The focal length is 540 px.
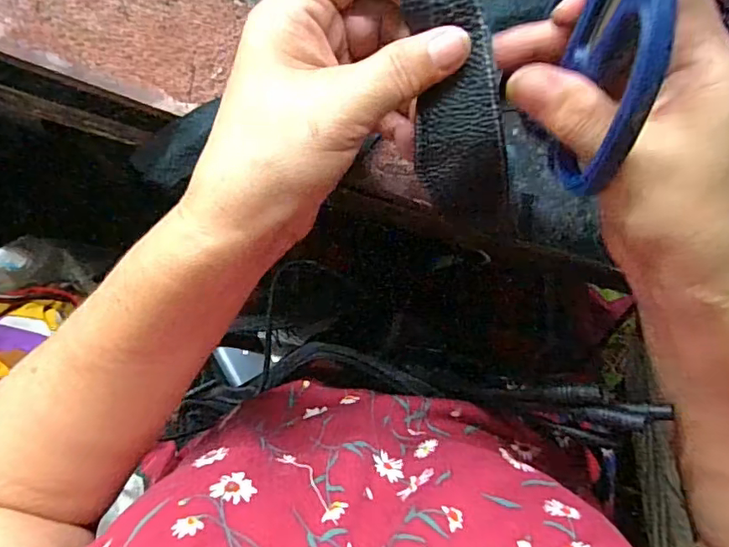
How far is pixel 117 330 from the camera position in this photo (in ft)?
0.712

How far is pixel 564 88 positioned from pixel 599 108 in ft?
0.047

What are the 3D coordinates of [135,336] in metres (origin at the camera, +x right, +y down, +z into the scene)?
(-0.096, 0.026, 0.220)

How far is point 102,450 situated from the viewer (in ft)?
0.811

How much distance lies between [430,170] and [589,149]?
0.059 m

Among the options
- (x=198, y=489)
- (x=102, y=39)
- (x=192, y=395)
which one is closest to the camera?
(x=198, y=489)

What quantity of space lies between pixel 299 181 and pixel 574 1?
12.5 cm

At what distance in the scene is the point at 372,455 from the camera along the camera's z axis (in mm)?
281

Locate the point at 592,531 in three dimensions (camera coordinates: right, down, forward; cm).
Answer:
(10.2, 11.5, 25.0)

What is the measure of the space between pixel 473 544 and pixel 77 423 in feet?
0.584

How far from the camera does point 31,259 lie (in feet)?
1.473

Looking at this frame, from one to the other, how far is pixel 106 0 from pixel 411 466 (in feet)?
0.941

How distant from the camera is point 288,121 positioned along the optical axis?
7.29 inches

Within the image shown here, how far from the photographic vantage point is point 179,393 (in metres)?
0.265

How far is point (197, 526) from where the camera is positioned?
0.215 meters

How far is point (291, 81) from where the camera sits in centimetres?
18.7

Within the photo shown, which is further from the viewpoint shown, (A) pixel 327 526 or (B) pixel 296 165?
(A) pixel 327 526

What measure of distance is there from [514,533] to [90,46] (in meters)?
0.307

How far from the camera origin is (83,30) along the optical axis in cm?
26.3

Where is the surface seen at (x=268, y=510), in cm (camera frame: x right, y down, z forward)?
(-4.2, 10.2, 23.3)

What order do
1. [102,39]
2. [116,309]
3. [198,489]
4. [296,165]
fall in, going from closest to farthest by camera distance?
1. [296,165]
2. [116,309]
3. [198,489]
4. [102,39]
